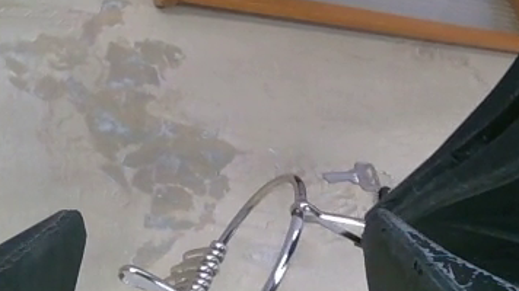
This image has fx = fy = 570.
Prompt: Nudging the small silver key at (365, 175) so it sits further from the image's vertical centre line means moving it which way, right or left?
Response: right

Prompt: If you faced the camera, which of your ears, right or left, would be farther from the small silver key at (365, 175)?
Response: right

